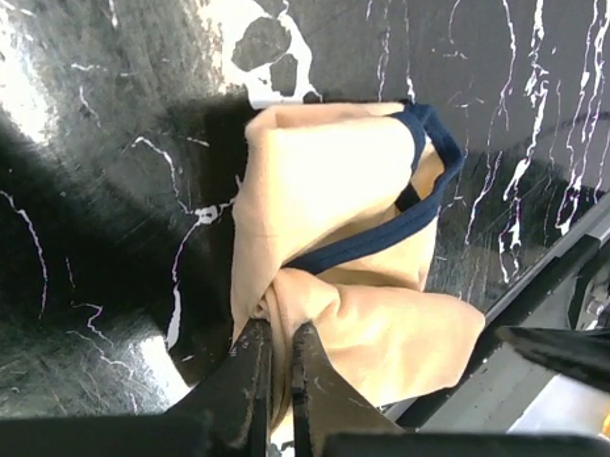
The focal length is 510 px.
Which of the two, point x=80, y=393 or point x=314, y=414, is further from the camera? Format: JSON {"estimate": "point x=80, y=393"}
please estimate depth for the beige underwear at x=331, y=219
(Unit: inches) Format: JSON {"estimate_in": 5.3}
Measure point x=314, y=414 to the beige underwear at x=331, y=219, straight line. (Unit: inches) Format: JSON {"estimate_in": 2.6}
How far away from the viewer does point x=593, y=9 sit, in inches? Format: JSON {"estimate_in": 9.1}
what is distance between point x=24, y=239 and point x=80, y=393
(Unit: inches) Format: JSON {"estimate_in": 1.8}
